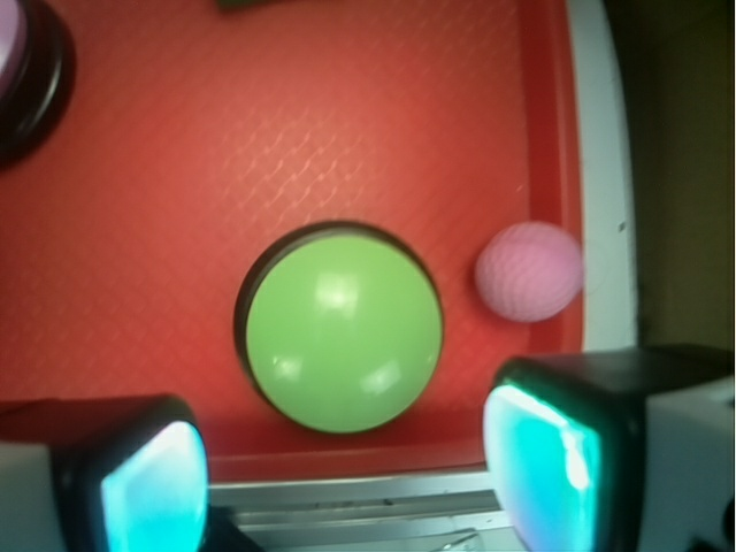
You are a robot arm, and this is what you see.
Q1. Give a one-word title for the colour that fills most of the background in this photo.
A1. Red

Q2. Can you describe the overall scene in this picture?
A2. A gripper's two fingers, with glowing blue-green tips, reach in from the bottom of the view over a tray. Inside the tray are a round domed object with a dark rim, a small ball near the right edge, and part of another round object at the upper left. The tray's pale outer edge runs down the right side.

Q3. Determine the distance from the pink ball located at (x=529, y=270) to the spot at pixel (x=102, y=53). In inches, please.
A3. 8.3 inches

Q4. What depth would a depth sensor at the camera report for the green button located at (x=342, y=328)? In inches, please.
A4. 5.4 inches

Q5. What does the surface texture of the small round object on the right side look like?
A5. Dimpled, like a golf ball

